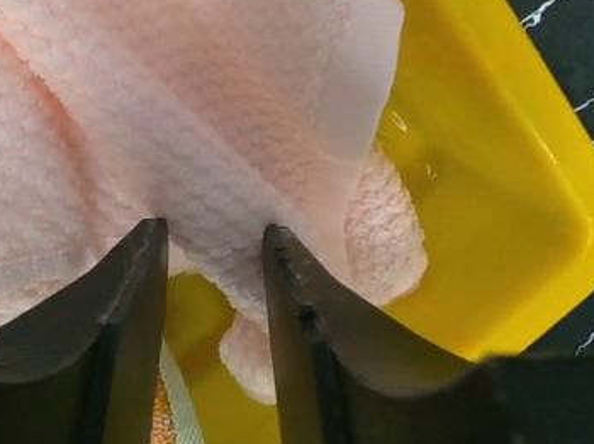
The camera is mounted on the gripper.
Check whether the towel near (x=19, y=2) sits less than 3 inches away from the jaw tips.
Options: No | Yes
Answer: Yes
